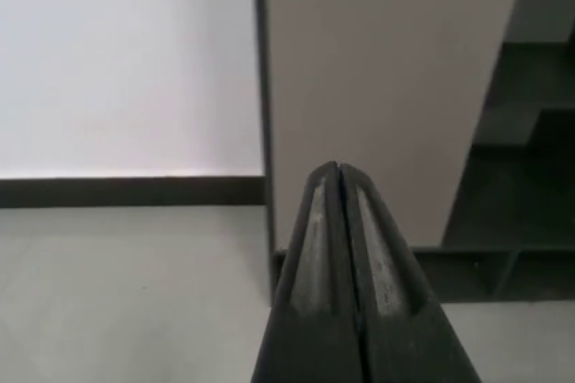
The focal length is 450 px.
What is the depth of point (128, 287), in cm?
56.8
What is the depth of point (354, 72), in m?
0.351
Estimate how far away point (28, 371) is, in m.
0.481
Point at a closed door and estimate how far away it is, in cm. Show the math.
Location: (373, 68)
Edges: (270, 96), (484, 96)
Size in the image = 484 − 270 = 214 px
True size ≈ 17.8 cm
Distance from the camera = focal length × true size ÷ size in the image = 450 × 17.8 ÷ 214 = 37.4 cm
